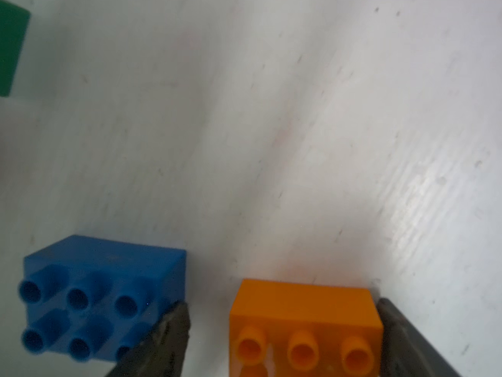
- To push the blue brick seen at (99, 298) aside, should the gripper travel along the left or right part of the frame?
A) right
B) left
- B
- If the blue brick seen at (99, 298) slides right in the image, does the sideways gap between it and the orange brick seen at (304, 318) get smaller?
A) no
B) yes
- B
